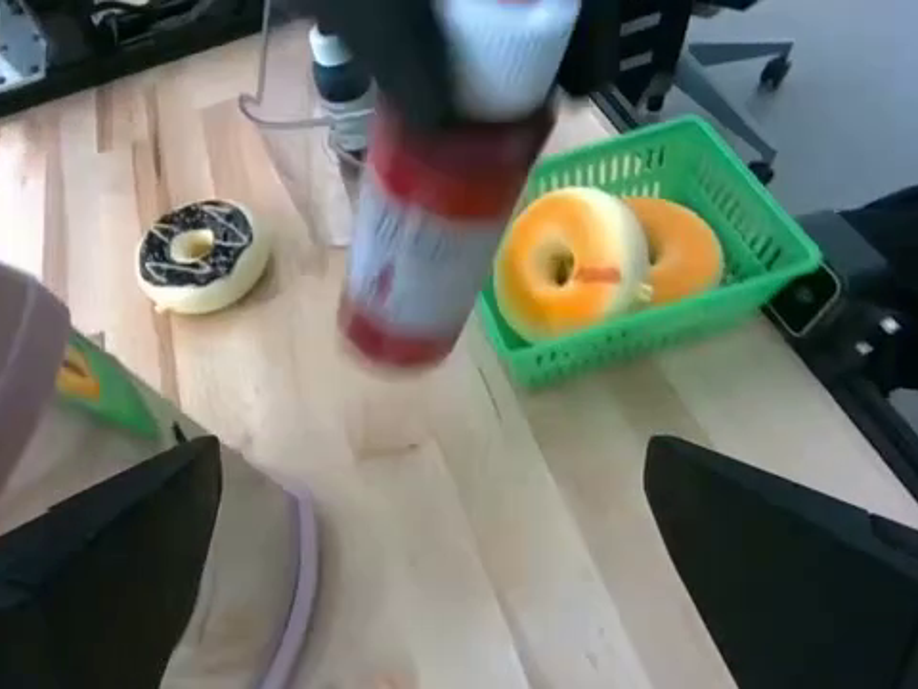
**Question:** Swinging the camera left or right would put the green basket near column 729, row 211 closer to the centre of view. Which is it? Format: JSON
**Answer:** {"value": "right"}

**Question:** Gust hitting the chocolate-iced donut near column 201, row 253 on its centre-facing side: would it move right or left in the photo? Format: JSON
**Answer:** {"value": "left"}

